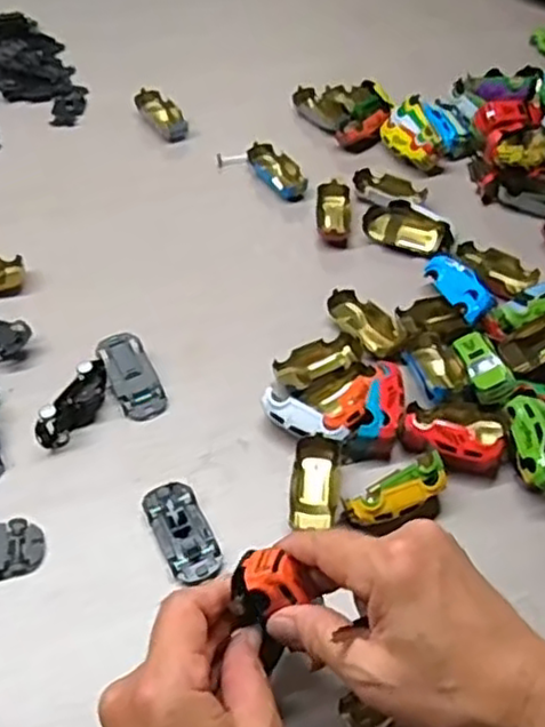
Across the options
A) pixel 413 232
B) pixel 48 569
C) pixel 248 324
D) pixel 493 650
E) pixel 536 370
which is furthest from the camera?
pixel 413 232

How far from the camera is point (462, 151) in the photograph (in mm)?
680

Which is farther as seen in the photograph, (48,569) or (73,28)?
(73,28)

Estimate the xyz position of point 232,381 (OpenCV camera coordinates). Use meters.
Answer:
(-0.028, 0.013, 0.527)

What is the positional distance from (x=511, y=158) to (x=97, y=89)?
15.95 inches

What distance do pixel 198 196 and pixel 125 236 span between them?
0.08m

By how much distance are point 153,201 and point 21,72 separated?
222mm

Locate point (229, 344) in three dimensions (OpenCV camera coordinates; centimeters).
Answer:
(-3.1, -1.3, 54.9)

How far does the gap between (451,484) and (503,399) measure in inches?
2.56

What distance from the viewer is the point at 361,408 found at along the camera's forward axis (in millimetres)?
473

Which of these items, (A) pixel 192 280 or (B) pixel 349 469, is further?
(A) pixel 192 280

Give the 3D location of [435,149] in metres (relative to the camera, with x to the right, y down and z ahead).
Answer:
(0.143, -0.187, 0.661)

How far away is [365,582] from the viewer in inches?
11.94

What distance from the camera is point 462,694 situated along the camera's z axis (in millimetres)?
278

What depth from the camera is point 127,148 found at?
70.9 cm

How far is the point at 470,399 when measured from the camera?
0.49 meters

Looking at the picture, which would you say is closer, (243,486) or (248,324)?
(243,486)

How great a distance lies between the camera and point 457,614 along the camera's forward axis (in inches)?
11.32

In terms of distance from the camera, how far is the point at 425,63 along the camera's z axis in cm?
83.9

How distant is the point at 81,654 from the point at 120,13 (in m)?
0.73

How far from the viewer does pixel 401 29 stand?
87.8 centimetres

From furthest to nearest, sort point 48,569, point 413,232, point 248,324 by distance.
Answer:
point 413,232, point 248,324, point 48,569

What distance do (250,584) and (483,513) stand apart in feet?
0.59
